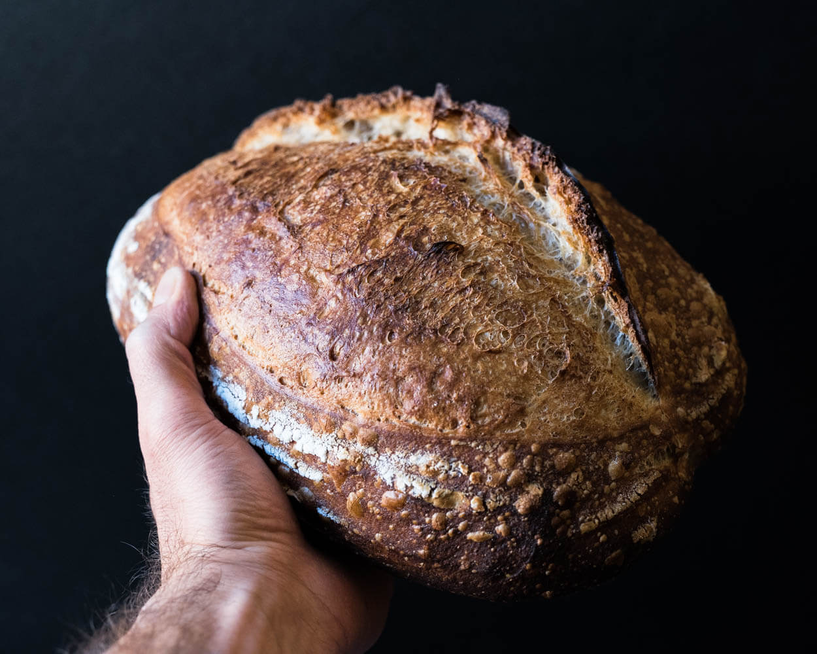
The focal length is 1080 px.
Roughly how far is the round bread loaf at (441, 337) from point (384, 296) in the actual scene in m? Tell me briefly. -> It's about 0.026 meters.
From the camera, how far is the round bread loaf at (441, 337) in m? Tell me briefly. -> Approximately 0.377 meters.
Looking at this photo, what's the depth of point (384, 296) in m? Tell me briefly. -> Depth: 0.385 meters.
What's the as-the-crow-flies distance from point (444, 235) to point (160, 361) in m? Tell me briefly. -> approx 0.120 meters
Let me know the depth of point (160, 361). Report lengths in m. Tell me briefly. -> It's roughly 0.415 meters from the lens.
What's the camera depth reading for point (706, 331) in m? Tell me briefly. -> Roughly 0.414 meters from the viewpoint.
